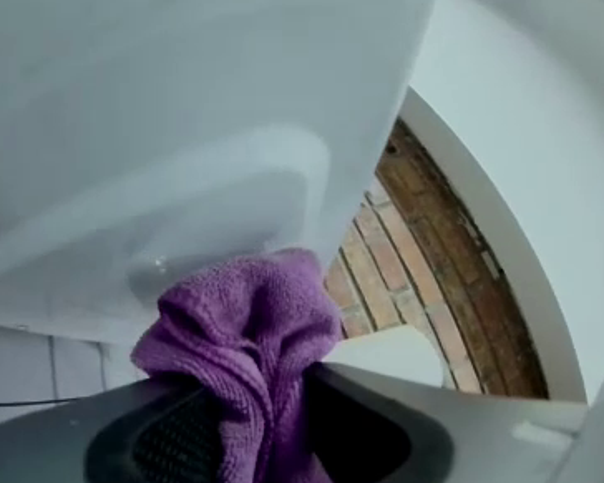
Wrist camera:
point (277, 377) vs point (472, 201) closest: point (277, 377)
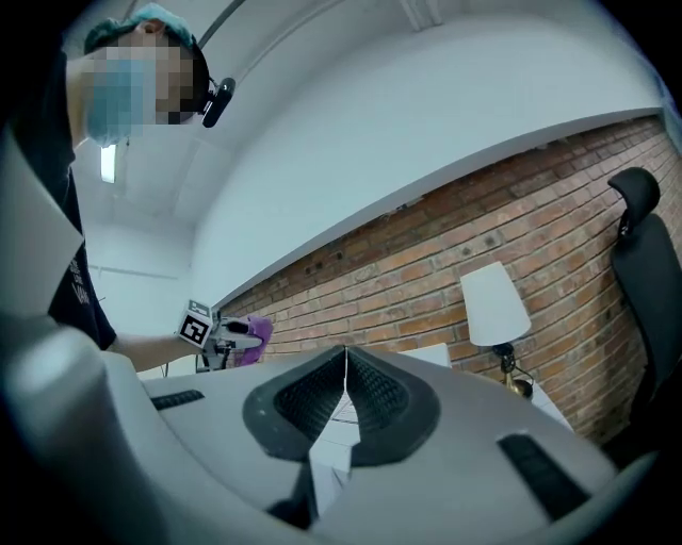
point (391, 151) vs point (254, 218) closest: point (391, 151)
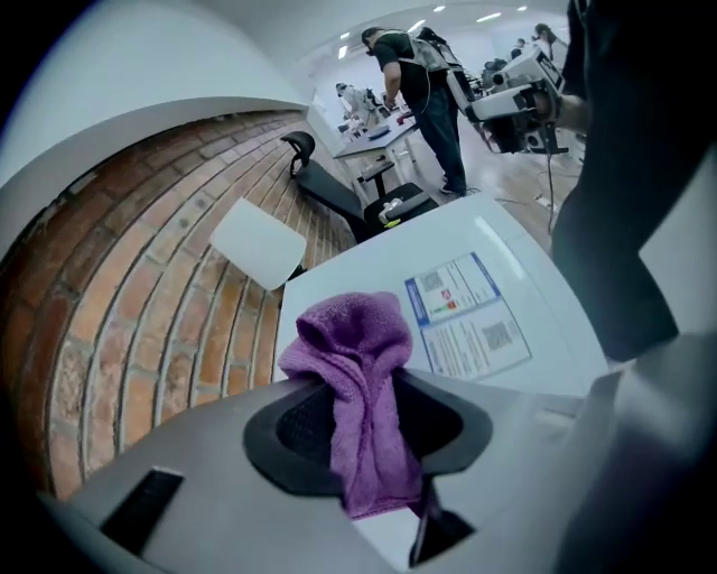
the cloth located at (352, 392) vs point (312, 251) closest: cloth located at (352, 392)
